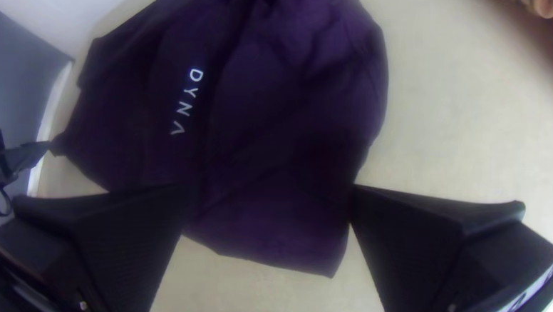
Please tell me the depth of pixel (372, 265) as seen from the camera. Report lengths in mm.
84 millimetres or so.
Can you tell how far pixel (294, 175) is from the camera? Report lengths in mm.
The depth is 131 millimetres.
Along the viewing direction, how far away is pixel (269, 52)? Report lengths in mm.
Roughly 152 millimetres from the viewpoint.
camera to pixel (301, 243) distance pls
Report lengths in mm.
It's 120 millimetres away.
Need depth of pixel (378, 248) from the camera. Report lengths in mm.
It's about 79 millimetres away.
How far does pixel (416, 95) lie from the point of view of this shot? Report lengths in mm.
It's roughly 134 millimetres from the lens.
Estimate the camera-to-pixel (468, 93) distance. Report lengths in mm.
That's 117 millimetres.
